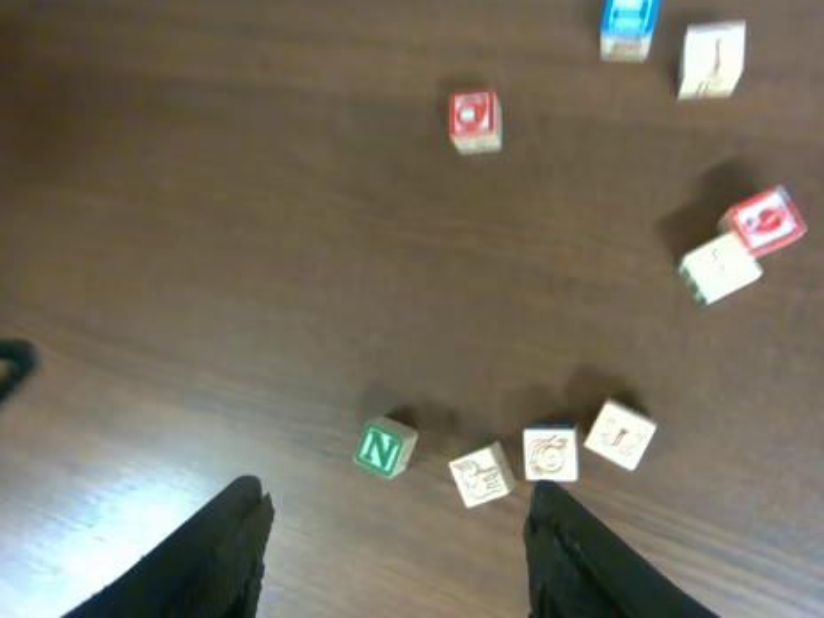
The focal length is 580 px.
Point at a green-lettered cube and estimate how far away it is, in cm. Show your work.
Location: (388, 441)
Edges: (360, 439), (411, 455)
Size in the image = √((411 - 360)² + (455 - 439)²) = 53 px
Physical size ≈ 3.6 cm
Distance from the camera = focal length · physical size / size in the image = 580 · 3.6 / 53 = 39.4 cm
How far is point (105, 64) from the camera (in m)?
0.54
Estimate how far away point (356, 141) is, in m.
0.45
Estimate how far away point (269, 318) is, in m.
0.46
